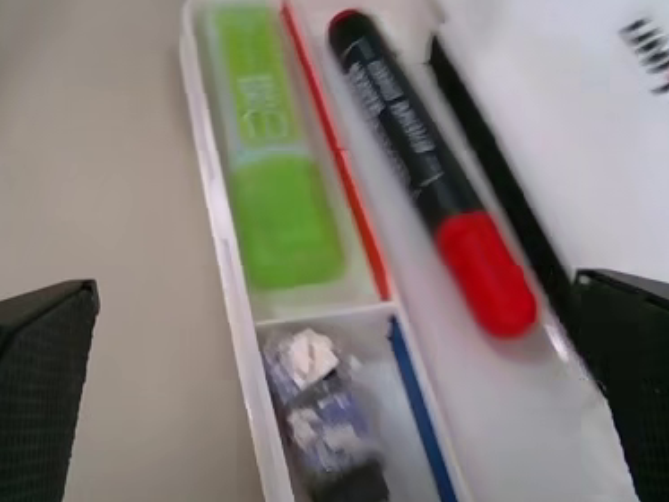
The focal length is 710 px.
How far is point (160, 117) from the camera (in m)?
0.239
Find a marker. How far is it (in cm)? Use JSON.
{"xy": [460, 223], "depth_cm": 20.2}
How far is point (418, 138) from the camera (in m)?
0.221
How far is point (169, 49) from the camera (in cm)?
26.2
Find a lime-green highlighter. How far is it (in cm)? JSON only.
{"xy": [280, 205], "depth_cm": 20.9}
